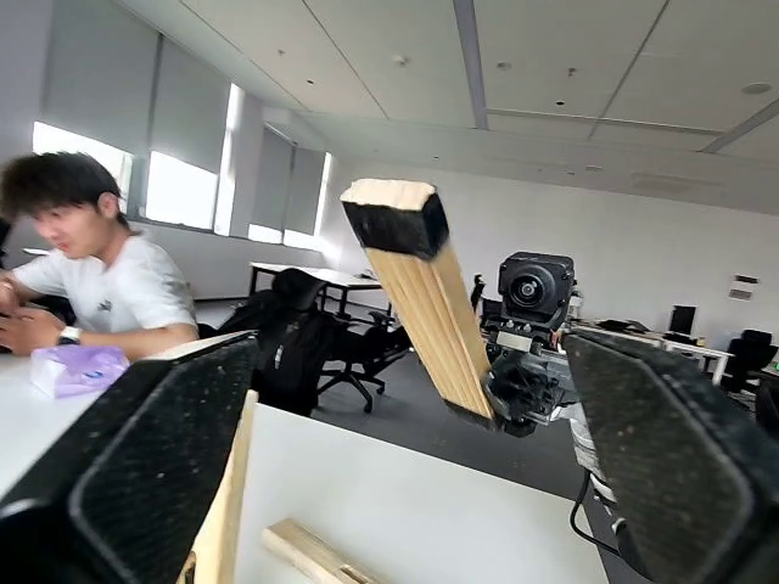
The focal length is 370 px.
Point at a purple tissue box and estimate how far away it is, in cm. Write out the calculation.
Location: (68, 370)
Edge pixels: (79, 346), (79, 394)
Span in pixels = 394 - 346 = 48 px
True span ≈ 8.1 cm
Distance = focal length * true span / span in pixels = 370 * 8.1 / 48 = 62.4 cm
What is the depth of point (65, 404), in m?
0.578
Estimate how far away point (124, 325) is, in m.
0.893
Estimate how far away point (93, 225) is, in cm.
84.4
